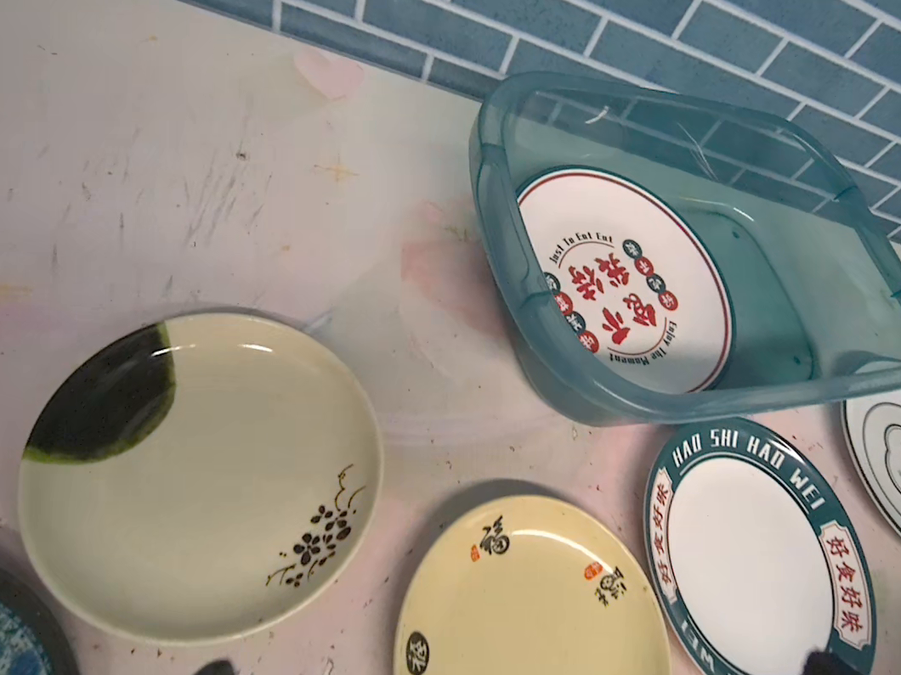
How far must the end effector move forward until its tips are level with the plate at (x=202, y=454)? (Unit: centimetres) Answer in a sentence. Only counting the approach direction, the plate at (x=202, y=454) is forward of the fingertip plane by 16.7 centimetres.
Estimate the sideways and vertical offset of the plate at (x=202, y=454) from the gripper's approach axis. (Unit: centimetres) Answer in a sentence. The gripper should go 15.8 centimetres to the left and 8.7 centimetres down.
